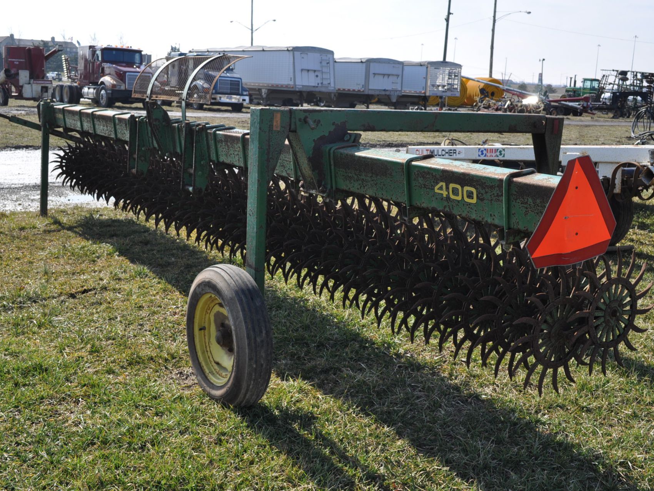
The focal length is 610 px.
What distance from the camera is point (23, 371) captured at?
10.3 feet

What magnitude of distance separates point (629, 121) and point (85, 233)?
1231 inches

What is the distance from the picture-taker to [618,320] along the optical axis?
7.26ft

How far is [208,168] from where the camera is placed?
12.8 ft

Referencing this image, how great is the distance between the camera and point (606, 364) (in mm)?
3416

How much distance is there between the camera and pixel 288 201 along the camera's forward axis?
3.48 metres

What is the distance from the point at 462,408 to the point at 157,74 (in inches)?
133

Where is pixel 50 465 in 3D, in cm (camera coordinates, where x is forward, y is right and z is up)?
(243, -111, -88)

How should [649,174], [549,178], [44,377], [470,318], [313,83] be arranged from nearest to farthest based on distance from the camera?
1. [549,178]
2. [470,318]
3. [44,377]
4. [649,174]
5. [313,83]

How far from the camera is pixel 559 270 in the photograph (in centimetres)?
219

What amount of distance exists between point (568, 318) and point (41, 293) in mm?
3532

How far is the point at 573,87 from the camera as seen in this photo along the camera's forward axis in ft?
143

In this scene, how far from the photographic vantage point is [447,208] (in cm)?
236

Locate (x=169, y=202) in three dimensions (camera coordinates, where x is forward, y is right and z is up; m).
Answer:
(4.48, -1.16, 0.32)

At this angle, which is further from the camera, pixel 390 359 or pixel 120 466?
pixel 390 359

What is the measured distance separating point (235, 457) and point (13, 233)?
427cm

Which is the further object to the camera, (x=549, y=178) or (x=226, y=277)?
(x=226, y=277)

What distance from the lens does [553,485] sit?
2.40 metres

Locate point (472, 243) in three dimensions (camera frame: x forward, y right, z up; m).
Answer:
(2.67, 0.64, 0.01)

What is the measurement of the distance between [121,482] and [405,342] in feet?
6.15

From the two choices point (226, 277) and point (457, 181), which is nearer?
point (457, 181)

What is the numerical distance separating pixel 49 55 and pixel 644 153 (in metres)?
22.8

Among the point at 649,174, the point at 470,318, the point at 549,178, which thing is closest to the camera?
the point at 549,178
